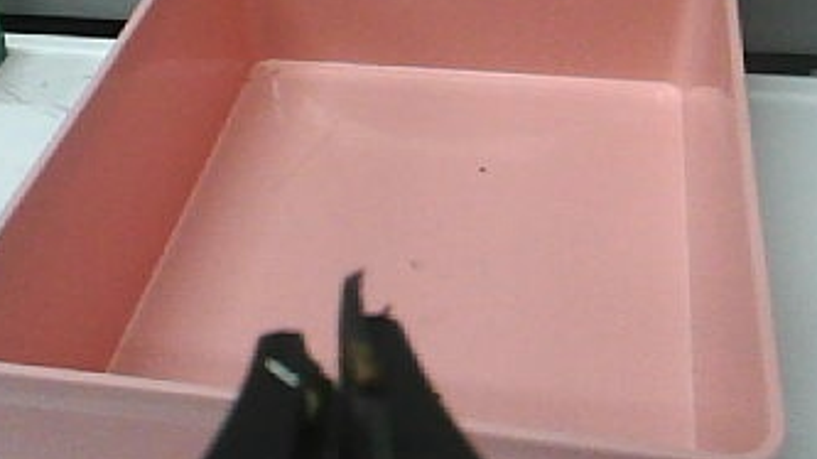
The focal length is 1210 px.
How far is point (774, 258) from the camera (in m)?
0.49
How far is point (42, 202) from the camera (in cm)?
41.3
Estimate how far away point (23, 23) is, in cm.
69.7
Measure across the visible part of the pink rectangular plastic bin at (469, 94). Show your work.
True size ~ 23.5 cm
Opposite edges: (29, 177), (763, 281)
Size in the image = sqrt((763 - 29)**2 + (281 - 177)**2) = 741 px
